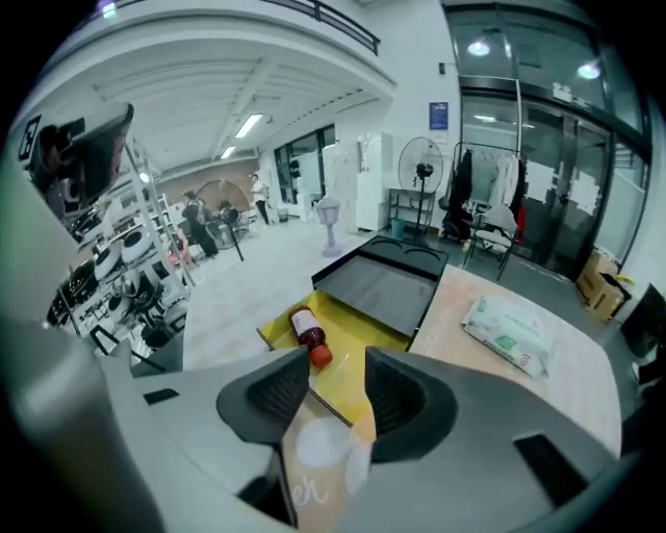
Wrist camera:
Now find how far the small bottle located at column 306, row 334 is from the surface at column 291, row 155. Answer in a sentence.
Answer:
The distance of the surface at column 291, row 155 from the small bottle located at column 306, row 334 is about 624 cm.
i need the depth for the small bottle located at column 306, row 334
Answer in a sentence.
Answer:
The small bottle located at column 306, row 334 has a depth from the camera of 22 cm.
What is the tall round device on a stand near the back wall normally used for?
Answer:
It is a fan, used to blow air and cool people or a room.
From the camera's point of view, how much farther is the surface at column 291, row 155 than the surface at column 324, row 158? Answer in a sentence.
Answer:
Relative to the camera, the surface at column 291, row 155 is deeper than the surface at column 324, row 158 by 163 cm.
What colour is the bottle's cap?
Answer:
Red-orange
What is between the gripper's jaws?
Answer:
A brown packet with white lettering
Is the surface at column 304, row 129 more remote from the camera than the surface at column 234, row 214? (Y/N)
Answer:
Y.
